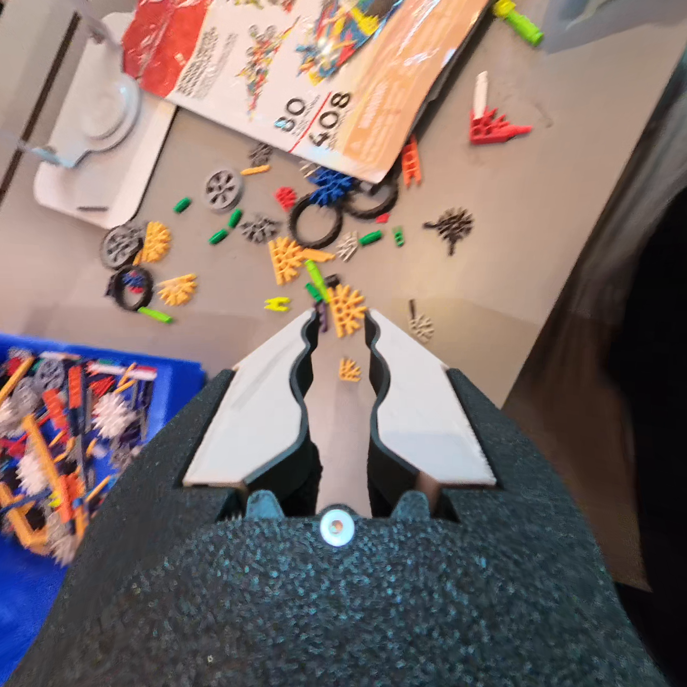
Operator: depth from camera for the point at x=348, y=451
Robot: The depth is 20 cm.
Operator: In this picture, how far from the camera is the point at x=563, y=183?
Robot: 18 cm from the camera.
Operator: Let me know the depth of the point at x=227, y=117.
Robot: The depth is 25 cm.
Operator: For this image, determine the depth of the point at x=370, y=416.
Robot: Estimated at 20 cm.
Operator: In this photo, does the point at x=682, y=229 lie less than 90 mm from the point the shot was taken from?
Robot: No
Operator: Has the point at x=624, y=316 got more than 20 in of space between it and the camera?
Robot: No
